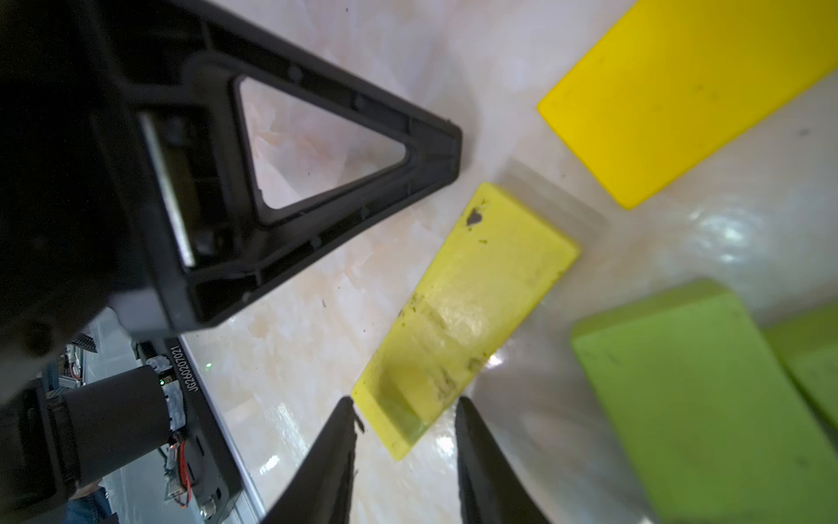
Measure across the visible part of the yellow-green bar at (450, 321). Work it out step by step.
True size ≈ 2.7 cm
Edge pixels: (414, 290), (491, 356)
Apparent size = √((491 - 414)² + (356 - 290)²) = 101 px
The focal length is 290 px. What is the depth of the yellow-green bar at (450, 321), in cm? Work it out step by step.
Distance from the camera = focal length · true size / apparent size = 290 · 2.7 / 101 = 7.8 cm
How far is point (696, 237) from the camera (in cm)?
6.5
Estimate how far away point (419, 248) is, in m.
0.10
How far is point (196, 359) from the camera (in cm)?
22.7
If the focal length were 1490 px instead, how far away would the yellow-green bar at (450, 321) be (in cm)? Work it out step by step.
Distance from the camera = focal length · true size / apparent size = 1490 · 2.7 / 101 = 39.8 cm
